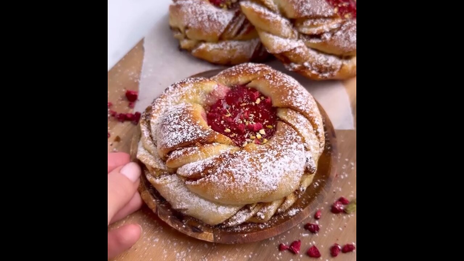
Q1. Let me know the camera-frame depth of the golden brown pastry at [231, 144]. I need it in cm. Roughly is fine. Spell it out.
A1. forty-one centimetres

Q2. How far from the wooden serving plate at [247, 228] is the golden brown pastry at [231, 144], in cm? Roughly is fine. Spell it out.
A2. six centimetres

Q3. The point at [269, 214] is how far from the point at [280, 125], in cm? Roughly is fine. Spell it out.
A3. six centimetres

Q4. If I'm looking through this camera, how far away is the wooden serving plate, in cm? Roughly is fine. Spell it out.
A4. forty centimetres

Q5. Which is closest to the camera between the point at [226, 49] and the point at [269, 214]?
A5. the point at [269, 214]

